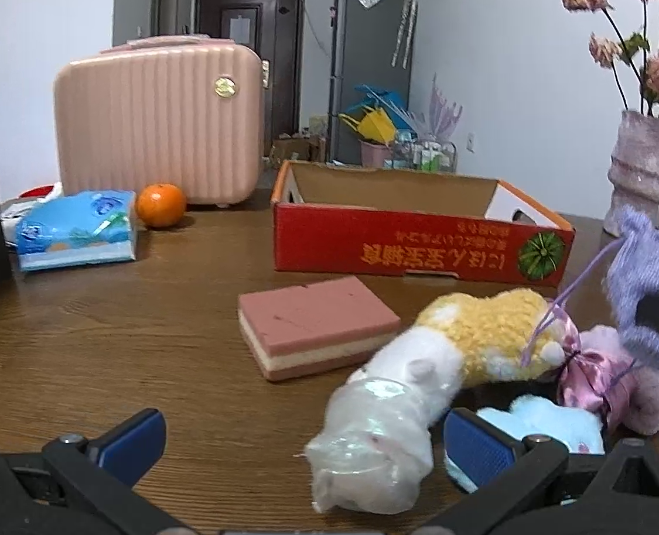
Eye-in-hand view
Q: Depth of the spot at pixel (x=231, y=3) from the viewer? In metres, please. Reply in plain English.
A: The distance from the camera to the spot at pixel (x=231, y=3) is 4.09 metres.
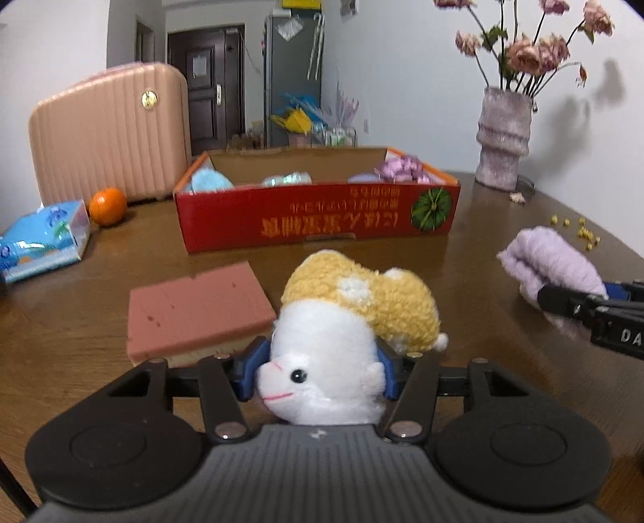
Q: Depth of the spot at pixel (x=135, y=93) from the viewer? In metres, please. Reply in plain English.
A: The distance from the camera to the spot at pixel (x=135, y=93) is 0.34 metres.
